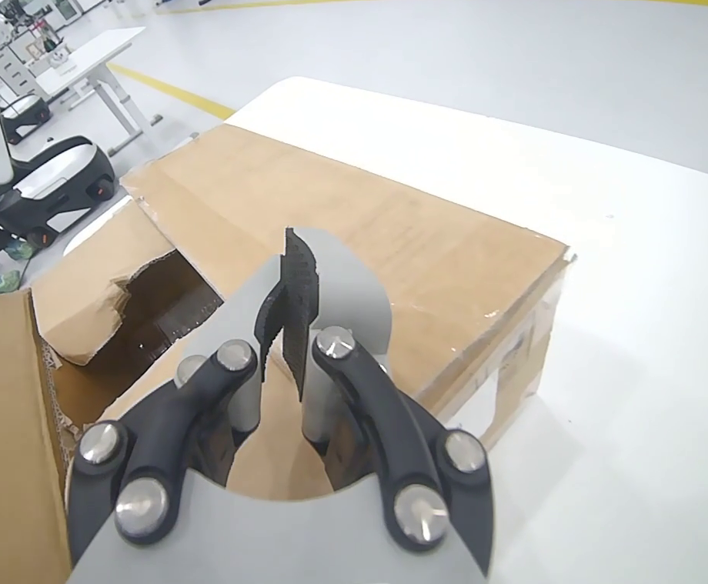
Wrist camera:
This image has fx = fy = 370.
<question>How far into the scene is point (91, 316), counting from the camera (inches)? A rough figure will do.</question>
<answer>Point (91, 316) sits about 9 in away.</answer>
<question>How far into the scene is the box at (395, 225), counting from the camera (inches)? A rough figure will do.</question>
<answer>The box at (395, 225) sits about 7 in away.</answer>
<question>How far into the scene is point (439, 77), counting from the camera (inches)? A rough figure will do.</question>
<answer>Point (439, 77) sits about 65 in away.</answer>
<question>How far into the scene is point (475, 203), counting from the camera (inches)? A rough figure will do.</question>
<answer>Point (475, 203) sits about 16 in away.</answer>
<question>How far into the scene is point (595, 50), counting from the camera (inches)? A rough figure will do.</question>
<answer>Point (595, 50) sits about 57 in away.</answer>
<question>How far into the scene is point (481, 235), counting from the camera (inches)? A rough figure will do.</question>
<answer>Point (481, 235) sits about 7 in away.</answer>
